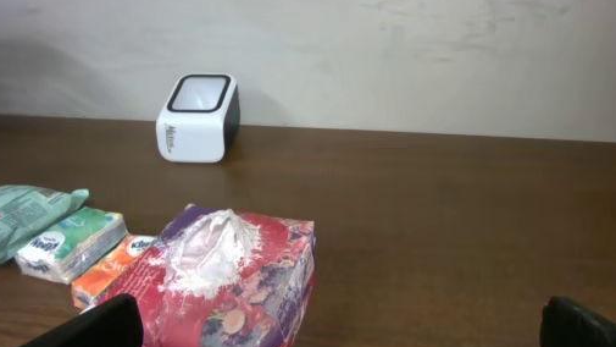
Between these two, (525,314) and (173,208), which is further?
(173,208)

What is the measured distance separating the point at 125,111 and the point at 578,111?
728mm

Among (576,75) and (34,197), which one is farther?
(576,75)

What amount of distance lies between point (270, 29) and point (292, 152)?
0.184 metres

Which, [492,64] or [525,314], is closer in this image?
[525,314]

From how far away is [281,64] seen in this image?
606 millimetres

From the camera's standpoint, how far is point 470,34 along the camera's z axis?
1.767ft

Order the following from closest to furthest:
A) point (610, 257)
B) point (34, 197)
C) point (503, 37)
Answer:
point (610, 257) < point (34, 197) < point (503, 37)

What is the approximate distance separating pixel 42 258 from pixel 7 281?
0.052 meters

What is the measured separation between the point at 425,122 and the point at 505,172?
0.157 meters

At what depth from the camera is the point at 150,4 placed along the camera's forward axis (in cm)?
59.7

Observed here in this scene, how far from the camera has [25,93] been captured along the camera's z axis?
0.708 metres

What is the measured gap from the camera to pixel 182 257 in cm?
27.6

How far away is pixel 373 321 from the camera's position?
11.83 inches

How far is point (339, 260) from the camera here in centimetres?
36.2

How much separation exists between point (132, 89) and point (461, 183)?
53.7cm

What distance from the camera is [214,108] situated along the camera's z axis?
53.3 centimetres

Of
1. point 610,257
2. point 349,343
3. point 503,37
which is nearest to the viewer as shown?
point 349,343

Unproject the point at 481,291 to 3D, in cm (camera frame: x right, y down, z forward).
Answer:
(14.5, 9.9, 32.1)

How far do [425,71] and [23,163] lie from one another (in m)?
0.574

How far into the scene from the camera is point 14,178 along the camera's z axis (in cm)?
52.2

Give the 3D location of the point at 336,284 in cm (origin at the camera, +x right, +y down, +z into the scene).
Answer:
(2.4, 9.4, 33.8)

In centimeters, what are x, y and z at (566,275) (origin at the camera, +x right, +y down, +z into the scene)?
(22.9, 9.0, 33.3)
